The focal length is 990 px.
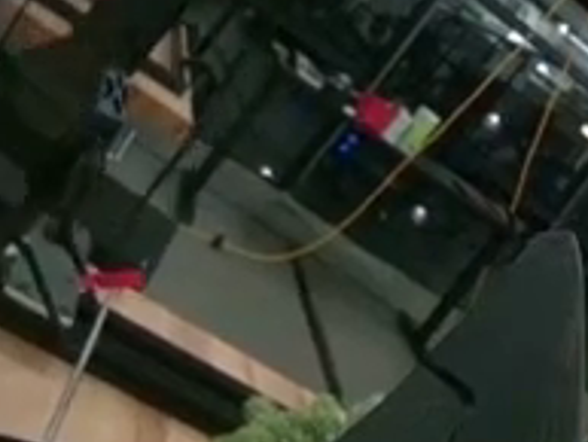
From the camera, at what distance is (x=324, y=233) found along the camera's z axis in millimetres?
4519

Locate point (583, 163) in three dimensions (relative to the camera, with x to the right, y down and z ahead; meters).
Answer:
(1.348, -0.259, 4.541)

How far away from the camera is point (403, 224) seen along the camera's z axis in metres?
4.538

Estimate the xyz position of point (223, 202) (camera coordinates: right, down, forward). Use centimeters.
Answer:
(-27.1, -8.5, 446.4)

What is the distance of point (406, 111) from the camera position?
4451mm

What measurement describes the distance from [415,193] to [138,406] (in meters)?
3.813

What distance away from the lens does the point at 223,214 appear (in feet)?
14.648

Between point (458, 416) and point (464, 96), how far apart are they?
4505mm

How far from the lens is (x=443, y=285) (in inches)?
180.72

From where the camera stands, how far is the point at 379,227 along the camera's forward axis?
4.531 metres

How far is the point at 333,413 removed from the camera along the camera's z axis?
59.3 cm

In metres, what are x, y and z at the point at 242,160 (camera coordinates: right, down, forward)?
(-0.200, -0.267, 4.467)

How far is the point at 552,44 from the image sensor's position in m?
4.462

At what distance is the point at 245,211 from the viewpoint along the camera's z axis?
448.1cm
